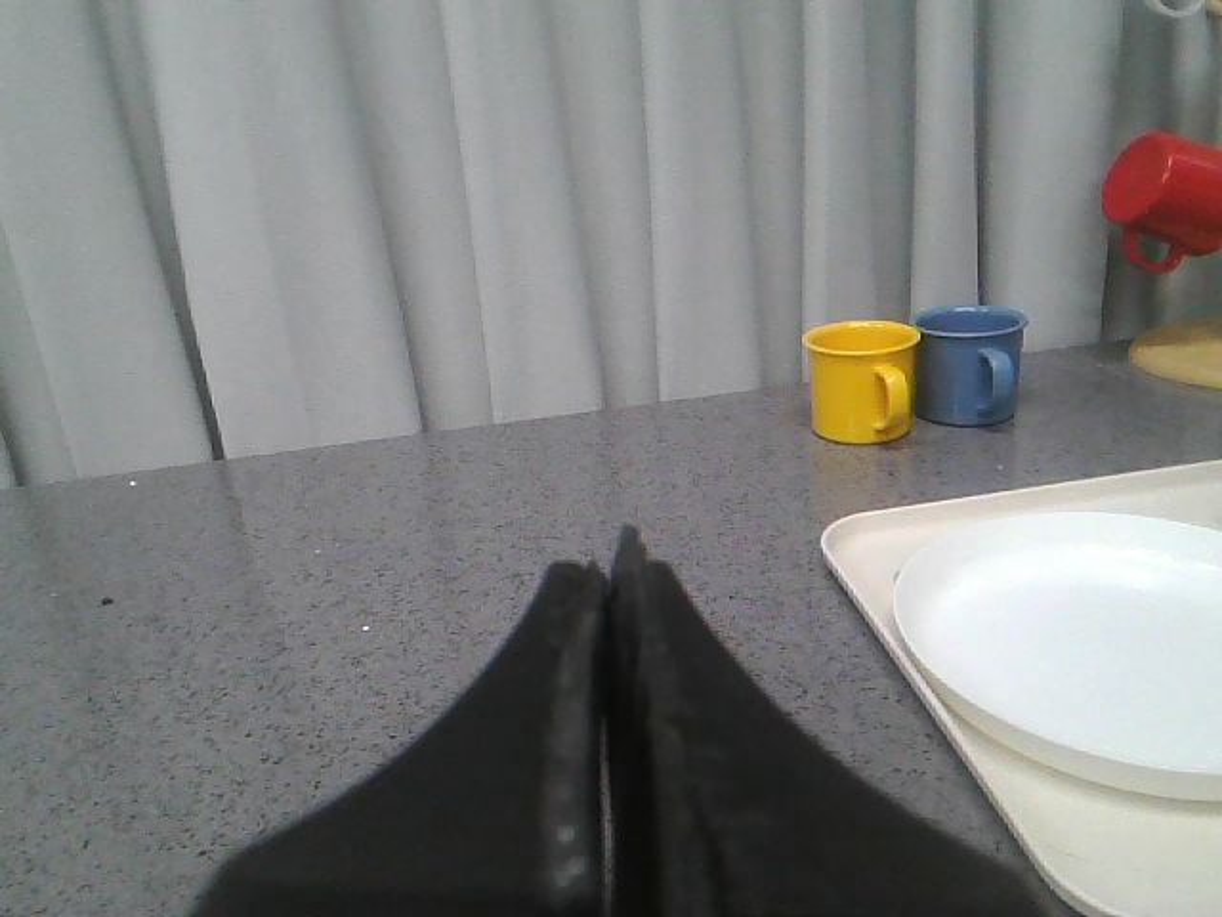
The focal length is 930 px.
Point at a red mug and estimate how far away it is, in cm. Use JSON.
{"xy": [1165, 180], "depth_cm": 64.2}
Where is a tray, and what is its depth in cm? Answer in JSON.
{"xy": [1121, 854], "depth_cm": 30.5}
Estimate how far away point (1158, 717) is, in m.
0.363
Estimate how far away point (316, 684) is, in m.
0.441
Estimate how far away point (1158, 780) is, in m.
0.316
